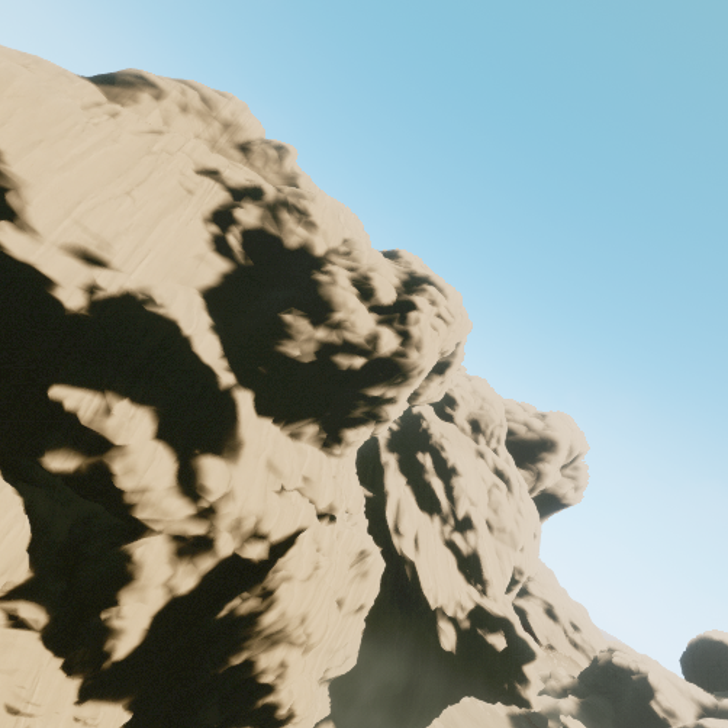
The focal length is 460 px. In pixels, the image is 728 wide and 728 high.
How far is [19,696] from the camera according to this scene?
790 inches

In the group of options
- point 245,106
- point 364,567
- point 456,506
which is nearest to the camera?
point 364,567

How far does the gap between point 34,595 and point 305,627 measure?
45.3 feet

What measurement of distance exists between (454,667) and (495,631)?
4956 millimetres

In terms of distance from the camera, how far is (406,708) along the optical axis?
40473 millimetres

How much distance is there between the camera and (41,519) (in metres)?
23.9

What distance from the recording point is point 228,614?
24500mm

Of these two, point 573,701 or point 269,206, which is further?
point 573,701

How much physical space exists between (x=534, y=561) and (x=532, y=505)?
6710mm

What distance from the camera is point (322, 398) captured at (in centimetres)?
3193

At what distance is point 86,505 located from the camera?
2741 cm

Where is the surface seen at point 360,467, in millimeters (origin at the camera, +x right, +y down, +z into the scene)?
(-200, 12004, 53576)

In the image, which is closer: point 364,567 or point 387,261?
point 364,567

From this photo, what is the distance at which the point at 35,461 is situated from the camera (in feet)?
81.2

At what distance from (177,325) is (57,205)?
841cm

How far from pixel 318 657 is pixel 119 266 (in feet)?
97.4

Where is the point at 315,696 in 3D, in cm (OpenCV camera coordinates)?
(-348, 2484, 3474)

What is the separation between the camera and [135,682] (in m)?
23.9

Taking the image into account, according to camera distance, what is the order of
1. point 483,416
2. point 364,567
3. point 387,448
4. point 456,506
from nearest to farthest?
point 364,567
point 456,506
point 387,448
point 483,416

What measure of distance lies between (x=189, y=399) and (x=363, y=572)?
18841 millimetres

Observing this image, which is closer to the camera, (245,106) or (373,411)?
(373,411)

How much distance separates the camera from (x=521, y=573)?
5290 centimetres

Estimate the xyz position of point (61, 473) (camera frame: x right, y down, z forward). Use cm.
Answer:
(-1489, 547, 2433)
